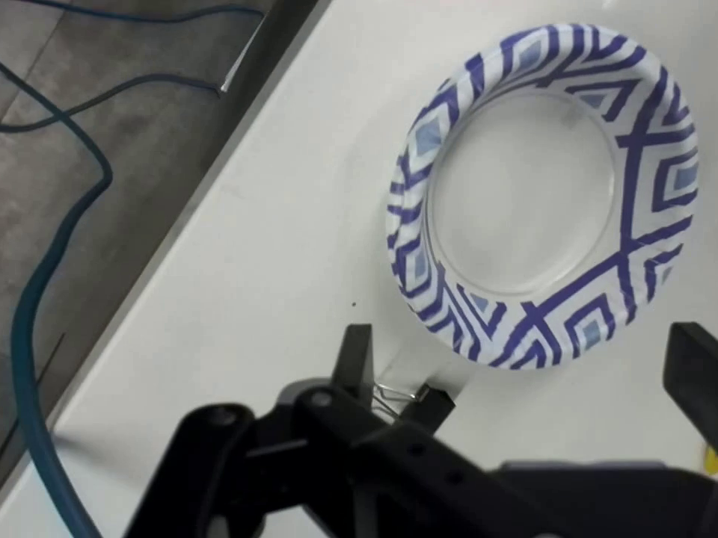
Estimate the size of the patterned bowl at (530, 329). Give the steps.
Real size: about 14.5 cm
Edges: (433, 332), (655, 57)
Apparent size = sqrt((655 - 433)^2 + (332 - 57)^2) = 353 px
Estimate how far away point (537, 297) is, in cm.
27.6
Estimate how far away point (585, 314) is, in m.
0.268
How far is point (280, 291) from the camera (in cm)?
25.7
